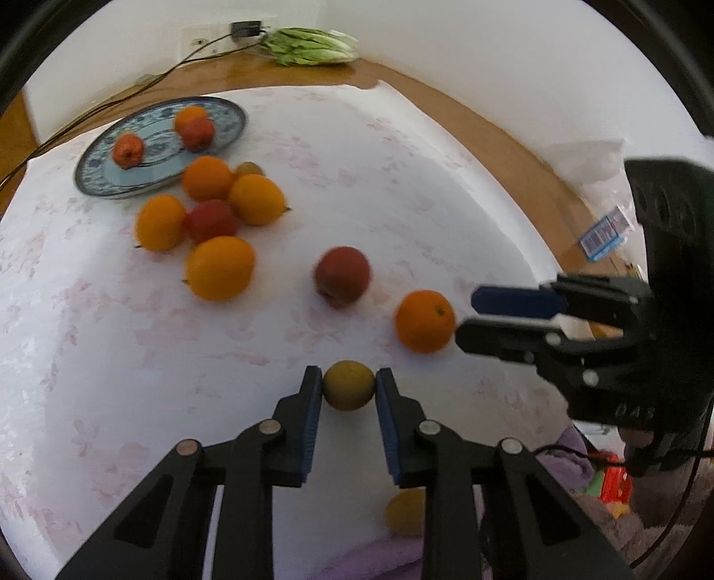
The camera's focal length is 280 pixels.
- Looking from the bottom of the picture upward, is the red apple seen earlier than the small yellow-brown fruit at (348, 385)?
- no
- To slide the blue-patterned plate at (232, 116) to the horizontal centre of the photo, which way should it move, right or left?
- right
